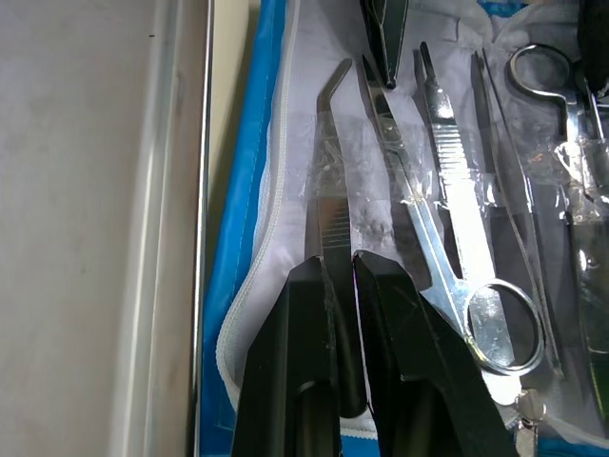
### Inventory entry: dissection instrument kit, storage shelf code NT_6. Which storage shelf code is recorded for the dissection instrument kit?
The recorded storage shelf code is NT_6.

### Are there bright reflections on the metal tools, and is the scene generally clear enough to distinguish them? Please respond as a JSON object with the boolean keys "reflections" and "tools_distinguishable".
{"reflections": true, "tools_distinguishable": true}

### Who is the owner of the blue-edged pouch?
The photo cannot show that.

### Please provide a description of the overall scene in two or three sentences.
An open pouch with a blue border and a pale lining holds several metal instruments, including bent-tipped tweezers and ring-handled tools, some of them under clear plastic. Black gripper fingers reach in from the bottom of the view. A greyish, flat surface with a raised rim lies to the left.

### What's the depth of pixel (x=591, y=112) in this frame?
Estimated at 13.3cm.

